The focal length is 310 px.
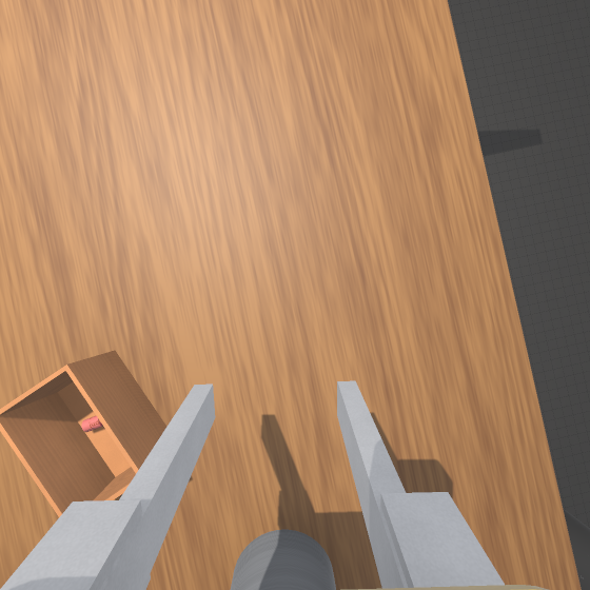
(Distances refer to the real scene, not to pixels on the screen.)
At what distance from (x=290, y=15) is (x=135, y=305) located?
29.7 cm

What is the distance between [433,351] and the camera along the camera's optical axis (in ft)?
0.910

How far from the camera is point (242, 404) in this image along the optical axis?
0.894 ft

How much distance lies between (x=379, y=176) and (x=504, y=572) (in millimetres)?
375

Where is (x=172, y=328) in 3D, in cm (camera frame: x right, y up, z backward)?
(-10.9, -2.9, -27.2)

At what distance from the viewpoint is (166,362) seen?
0.271m

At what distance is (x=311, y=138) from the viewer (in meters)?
0.277

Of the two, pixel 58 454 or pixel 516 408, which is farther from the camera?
pixel 516 408

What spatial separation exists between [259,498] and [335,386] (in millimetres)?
120

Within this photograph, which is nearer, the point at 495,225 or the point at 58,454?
the point at 58,454

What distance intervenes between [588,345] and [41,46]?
1633 mm

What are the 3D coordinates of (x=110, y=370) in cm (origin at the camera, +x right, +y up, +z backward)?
(-15.0, -6.1, -24.8)

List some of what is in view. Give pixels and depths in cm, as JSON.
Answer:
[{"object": "bin", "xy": [77, 451], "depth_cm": 24.9}]

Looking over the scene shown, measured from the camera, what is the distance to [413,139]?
0.280 m

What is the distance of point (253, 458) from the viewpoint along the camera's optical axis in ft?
0.893

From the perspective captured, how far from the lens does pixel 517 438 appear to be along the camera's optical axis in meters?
0.278

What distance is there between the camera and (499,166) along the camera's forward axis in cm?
114.3
